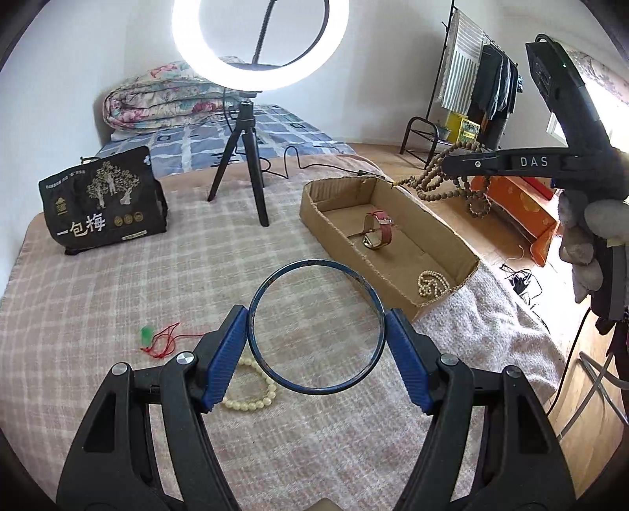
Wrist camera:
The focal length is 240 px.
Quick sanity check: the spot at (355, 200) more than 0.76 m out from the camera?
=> No.
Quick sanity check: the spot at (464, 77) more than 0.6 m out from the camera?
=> Yes.
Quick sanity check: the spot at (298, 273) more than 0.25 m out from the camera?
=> Yes.
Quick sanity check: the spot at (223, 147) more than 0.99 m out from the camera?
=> No.
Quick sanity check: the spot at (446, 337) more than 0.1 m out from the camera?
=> Yes.
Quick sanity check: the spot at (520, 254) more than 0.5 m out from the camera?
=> Yes.
